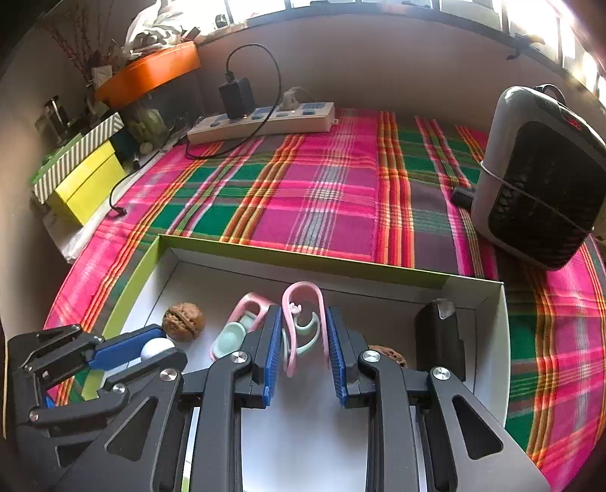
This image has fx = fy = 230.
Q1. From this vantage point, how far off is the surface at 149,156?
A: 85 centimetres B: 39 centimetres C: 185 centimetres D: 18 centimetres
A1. B

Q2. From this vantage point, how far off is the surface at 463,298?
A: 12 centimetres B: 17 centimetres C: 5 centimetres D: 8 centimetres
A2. A

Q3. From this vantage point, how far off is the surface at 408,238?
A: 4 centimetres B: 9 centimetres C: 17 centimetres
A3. C

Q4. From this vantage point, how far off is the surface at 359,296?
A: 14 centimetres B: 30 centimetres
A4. A

